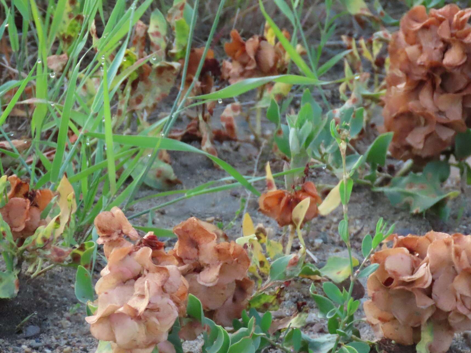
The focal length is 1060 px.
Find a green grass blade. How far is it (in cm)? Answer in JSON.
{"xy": [176, 146], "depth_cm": 63.9}
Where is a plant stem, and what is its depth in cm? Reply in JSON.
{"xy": [348, 243], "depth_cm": 59.1}
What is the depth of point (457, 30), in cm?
82.4
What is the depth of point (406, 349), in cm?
64.5
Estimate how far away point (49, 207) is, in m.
0.660
